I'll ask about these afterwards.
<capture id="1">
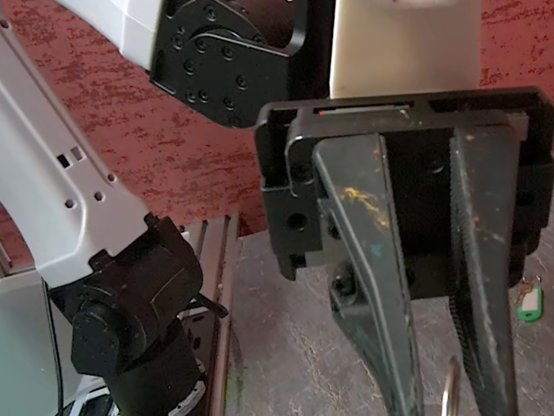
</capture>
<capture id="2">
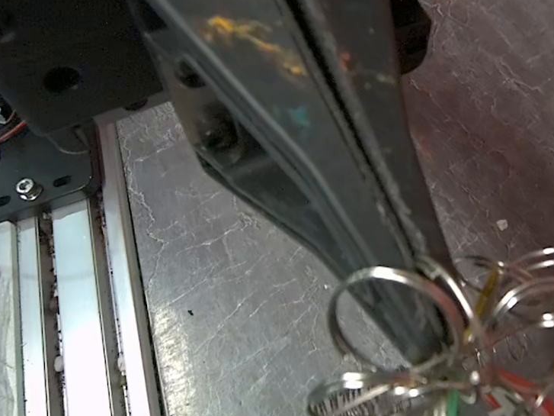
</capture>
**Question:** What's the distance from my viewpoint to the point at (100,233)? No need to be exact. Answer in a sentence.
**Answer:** The distance from the camera to the point at (100,233) is 37 centimetres.

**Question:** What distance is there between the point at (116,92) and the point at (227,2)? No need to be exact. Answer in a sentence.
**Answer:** The distance from the point at (116,92) to the point at (227,2) is 5 centimetres.

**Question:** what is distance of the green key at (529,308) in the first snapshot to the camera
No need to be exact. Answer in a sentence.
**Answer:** The range from the camera to the green key at (529,308) in the first snapshot is 44 centimetres.

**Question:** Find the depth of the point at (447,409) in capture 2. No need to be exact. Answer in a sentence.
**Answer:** The camera sees the point at (447,409) in capture 2 at a depth of 9 centimetres.

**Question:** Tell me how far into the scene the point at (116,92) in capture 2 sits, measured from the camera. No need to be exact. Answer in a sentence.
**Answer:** The distance from the camera to the point at (116,92) in capture 2 comes out to 13 centimetres.

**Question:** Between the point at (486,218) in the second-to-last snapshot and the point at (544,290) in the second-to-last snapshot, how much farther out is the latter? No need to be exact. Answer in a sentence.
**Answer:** Along the viewing axis, the point at (544,290) in the second-to-last snapshot lies beyond the point at (486,218) in the second-to-last snapshot by 32 centimetres.

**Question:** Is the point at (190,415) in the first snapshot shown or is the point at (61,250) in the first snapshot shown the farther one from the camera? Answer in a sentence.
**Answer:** Ranking the point at (190,415) in the first snapshot shown and the point at (61,250) in the first snapshot shown by depth, the farther comes out as the point at (190,415) in the first snapshot shown.

